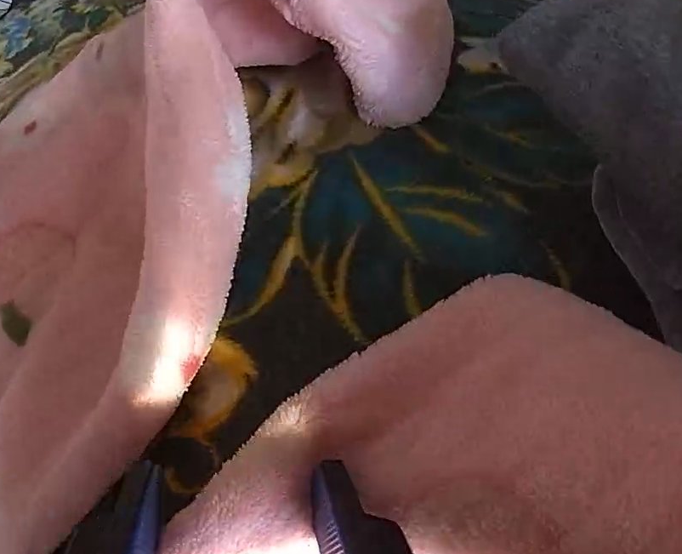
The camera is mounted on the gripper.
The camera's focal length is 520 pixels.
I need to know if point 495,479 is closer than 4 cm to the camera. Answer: Nope.
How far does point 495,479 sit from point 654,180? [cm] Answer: 7.1 cm.
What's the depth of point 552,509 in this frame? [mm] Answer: 101 mm.
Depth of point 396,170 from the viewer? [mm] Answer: 168 mm.
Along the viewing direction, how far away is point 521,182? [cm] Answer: 16.1 cm.
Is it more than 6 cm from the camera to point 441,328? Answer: Yep.
